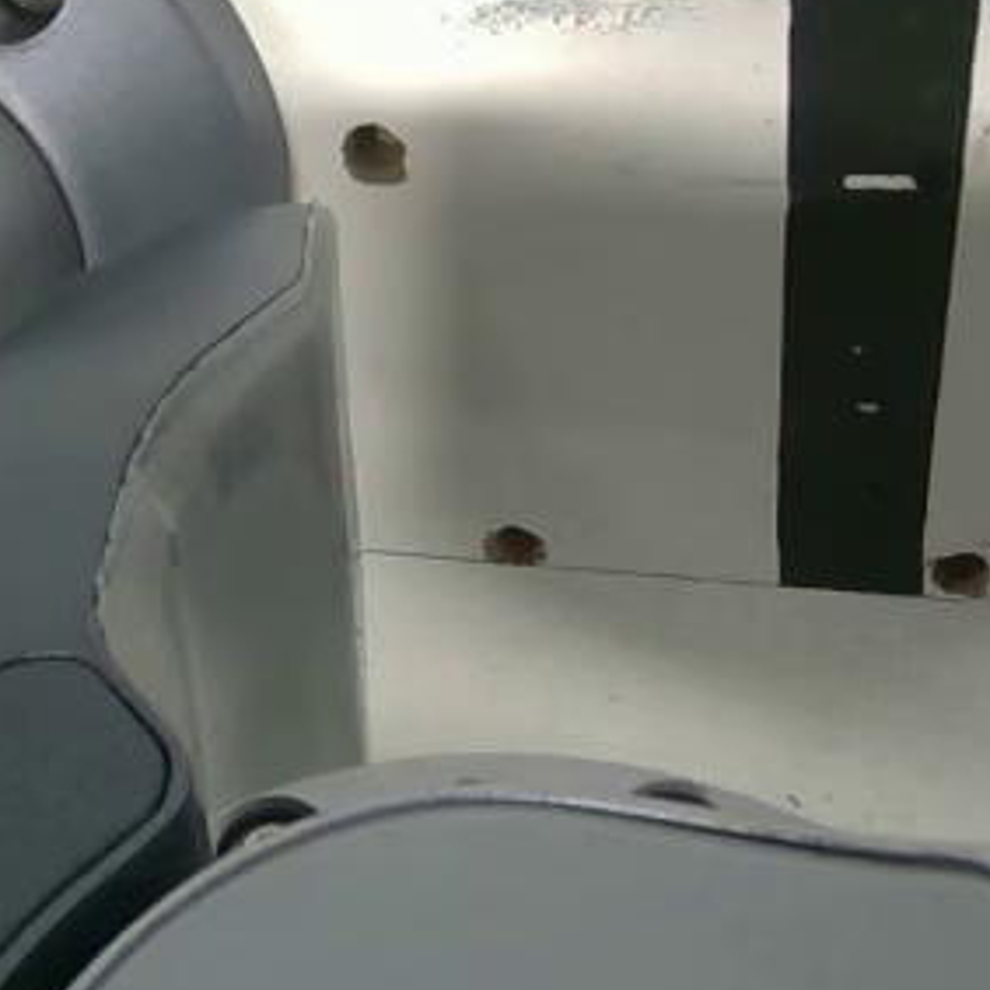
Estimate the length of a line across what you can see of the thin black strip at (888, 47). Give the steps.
Real span ≈ 2.0 cm
Edges: (789, 45), (974, 49)
Span in pixels = √((974 - 789)² + (49 - 45)²) = 185 px
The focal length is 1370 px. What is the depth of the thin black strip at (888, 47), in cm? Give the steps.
Distance = focal length × real span / span in pixels = 1370 × 2.0 / 185 = 14.8 cm
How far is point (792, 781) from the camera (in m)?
0.229
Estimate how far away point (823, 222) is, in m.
0.169
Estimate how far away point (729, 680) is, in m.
0.219
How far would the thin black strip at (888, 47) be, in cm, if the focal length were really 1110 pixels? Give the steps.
Distance = focal length × real span / span in pixels = 1110 × 2.0 / 185 = 12.0 cm
